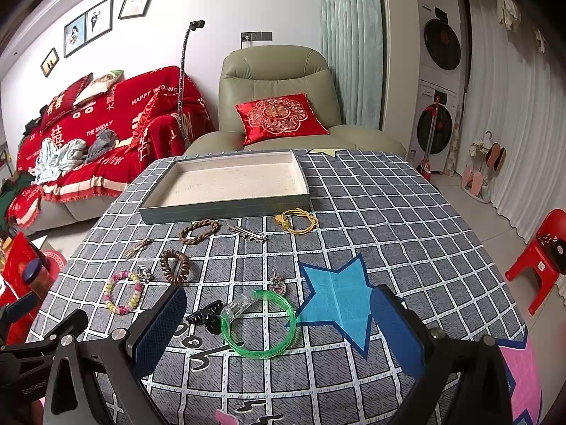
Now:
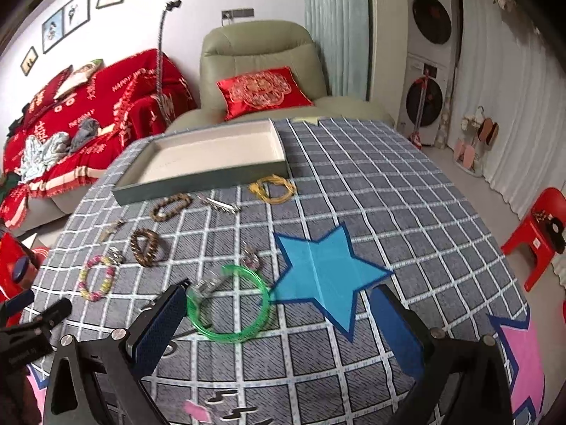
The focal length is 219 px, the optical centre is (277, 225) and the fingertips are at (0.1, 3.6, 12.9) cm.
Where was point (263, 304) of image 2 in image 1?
[291, 325]
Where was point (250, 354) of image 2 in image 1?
[278, 369]
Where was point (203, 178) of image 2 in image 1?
[230, 206]
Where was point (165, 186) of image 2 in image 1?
[193, 211]
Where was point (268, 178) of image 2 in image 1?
[292, 210]
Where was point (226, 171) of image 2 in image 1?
[252, 201]
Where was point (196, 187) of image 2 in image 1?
[223, 214]
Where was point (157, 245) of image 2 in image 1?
[188, 267]
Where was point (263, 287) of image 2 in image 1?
[291, 310]
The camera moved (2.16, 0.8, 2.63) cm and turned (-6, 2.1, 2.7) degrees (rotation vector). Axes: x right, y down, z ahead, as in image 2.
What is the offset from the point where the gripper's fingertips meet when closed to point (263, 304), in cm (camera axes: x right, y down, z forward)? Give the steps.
In image 1: (291, 325)
Lens distortion: small
With the camera's turn undone = (291, 325) rotated by (6, -2.1, -2.7) degrees = (287, 298)
Shift in x = 287 − 263 = 24 px
Pixels from centre = 287 − 277 = 10 px
Depth = (focal length × move right − pixels from centre × move ahead) ÷ shift = (219 × 2.16 − 10 × 2.63) ÷ 24 = (473.04 − 26.3) ÷ 24 = 446.74 ÷ 24 = 18.6 cm
Right of the camera ≈ -1.2 cm
Down from the camera ≈ 7.0 cm
From the fingertips = (right, down, depth) − fingertips = (-1.2, 7.0, 18.6) − (0.1, 3.6, 12.9) = (-1.3, 3.4, 5.7) cm
Between the fingers? no
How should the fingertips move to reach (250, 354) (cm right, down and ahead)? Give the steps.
In image 1: (278, 369)
Lens distortion: too large to triangulate
Estimated depth ≈ 15.4 cm
Right of the camera ≈ -2.1 cm
Down from the camera ≈ 10.4 cm
From the fingertips = (right, down, depth) − fingertips = (-2.1, 10.4, 15.4) − (0.1, 3.6, 12.9) = (-2.2, 6.8, 2.5) cm
Between the fingers? no
